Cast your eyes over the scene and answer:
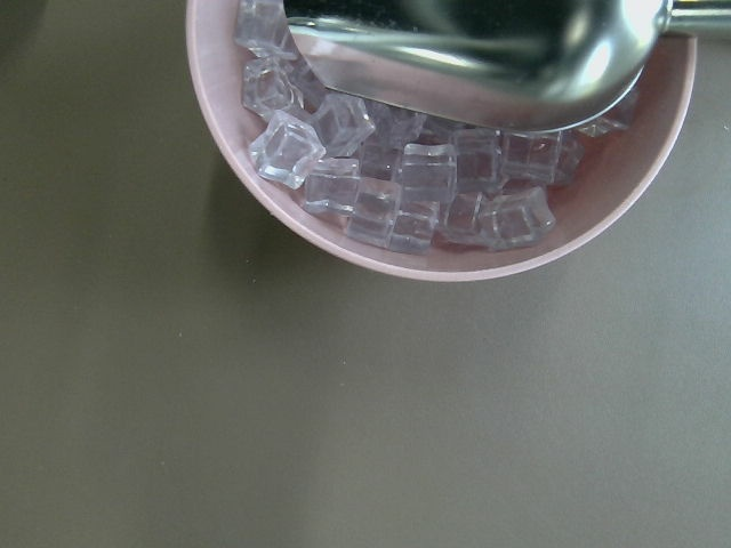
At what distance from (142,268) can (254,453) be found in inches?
4.66

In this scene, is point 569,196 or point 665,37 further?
point 569,196

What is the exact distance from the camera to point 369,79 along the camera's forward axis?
22.4cm

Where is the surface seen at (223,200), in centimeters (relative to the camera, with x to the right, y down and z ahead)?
(-8.0, -4.0, 29.5)

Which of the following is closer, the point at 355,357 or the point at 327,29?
the point at 327,29

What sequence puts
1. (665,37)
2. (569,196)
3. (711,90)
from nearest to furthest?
(665,37) < (569,196) < (711,90)

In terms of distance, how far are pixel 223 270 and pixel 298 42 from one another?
128mm

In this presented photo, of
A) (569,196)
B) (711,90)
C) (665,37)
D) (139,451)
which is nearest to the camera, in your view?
(665,37)

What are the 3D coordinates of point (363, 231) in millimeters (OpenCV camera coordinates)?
(-2, -20, 250)

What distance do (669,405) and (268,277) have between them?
0.24 metres

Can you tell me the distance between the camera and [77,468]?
11.13 inches

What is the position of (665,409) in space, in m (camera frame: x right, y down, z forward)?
(0.168, 0.077, 0.297)

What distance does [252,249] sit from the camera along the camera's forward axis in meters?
0.29

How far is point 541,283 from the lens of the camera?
0.30 metres

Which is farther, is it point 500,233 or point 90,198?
point 90,198

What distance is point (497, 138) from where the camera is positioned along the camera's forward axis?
0.24 metres

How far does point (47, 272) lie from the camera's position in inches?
11.36

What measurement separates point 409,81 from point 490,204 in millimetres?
66

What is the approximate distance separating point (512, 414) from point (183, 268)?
199 mm

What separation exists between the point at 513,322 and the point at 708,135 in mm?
161

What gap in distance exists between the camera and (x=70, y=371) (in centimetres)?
28.6

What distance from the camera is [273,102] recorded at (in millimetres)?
244

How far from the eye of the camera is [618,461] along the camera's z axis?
0.29m
